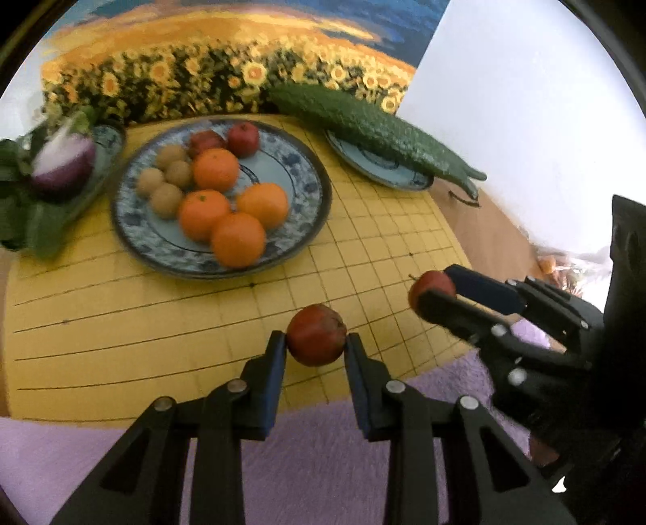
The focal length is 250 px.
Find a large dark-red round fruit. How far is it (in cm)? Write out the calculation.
Pixel: (317, 332)
Opposite edges: (316, 304), (316, 366)
Apparent size = 366 - 304 = 62 px
Actual size ≈ 3.0 cm
Depth = focal length × actual size / apparent size = 250 × 3.0 / 62 = 12.1 cm
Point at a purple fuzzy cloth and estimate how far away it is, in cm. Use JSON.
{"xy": [315, 473], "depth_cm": 11.0}
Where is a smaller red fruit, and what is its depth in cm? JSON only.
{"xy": [243, 137], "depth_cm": 18.0}
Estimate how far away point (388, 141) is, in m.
0.227
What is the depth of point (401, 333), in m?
0.175
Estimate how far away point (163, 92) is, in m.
0.182
